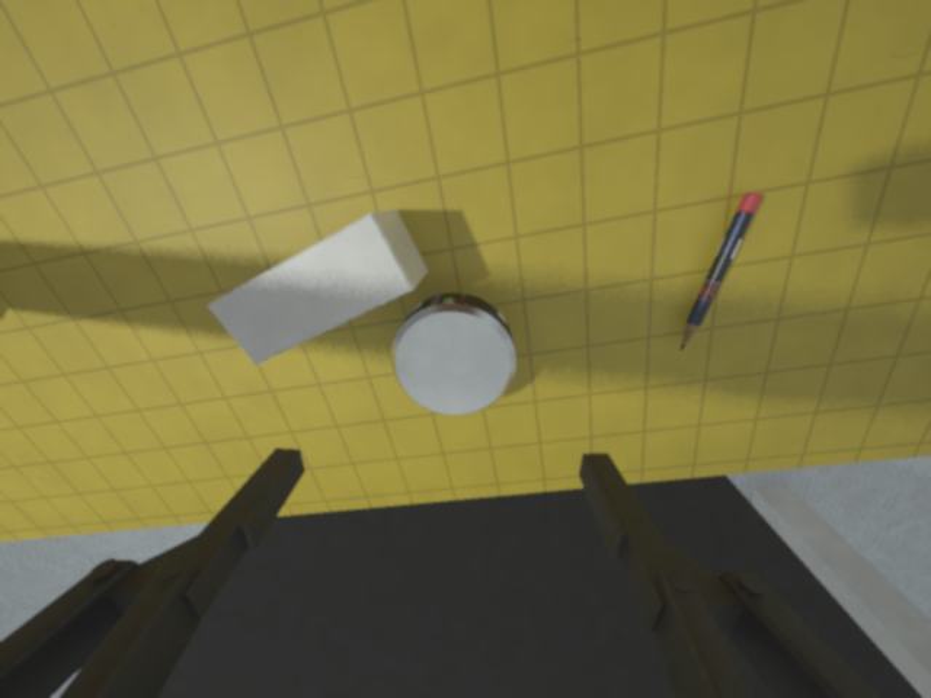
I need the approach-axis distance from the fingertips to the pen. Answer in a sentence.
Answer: Along where the gripper points, the separation between its tips and the pen is 125 mm.
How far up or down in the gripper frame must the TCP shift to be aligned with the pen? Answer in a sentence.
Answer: Viewed through the wrist-mounted camera, the pen is displaced vertically from the gripper's boresight by 49 mm up.
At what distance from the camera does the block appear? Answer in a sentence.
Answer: From the lens, the block is about 180 mm away.
